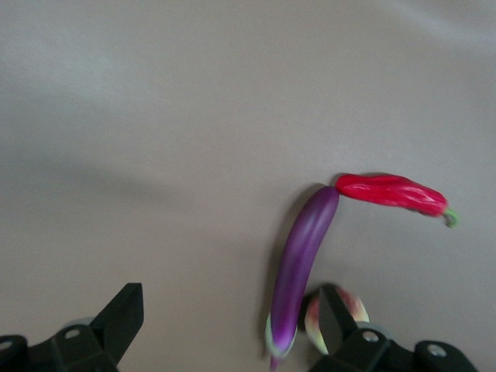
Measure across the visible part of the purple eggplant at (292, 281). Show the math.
True size ~ 22.2 cm
Opposite edges: (270, 352), (323, 187)
Apparent size = sqrt((323 - 270)**2 + (352 - 187)**2) = 173 px
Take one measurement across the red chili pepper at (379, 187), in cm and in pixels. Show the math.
True size ~ 14.1 cm
Opposite edges: (341, 176), (449, 208)
Apparent size = sqrt((449 - 341)**2 + (208 - 176)**2) = 113 px
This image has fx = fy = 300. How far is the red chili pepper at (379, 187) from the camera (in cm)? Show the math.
Distance from the camera = focal length * true size / apparent size = 300 * 14.1 / 113 = 37.4 cm
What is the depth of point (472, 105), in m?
0.375
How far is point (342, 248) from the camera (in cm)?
39.6
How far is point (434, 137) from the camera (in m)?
0.379
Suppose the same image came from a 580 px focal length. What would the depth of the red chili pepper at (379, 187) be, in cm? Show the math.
Distance from the camera = focal length * true size / apparent size = 580 * 14.1 / 113 = 72.4 cm
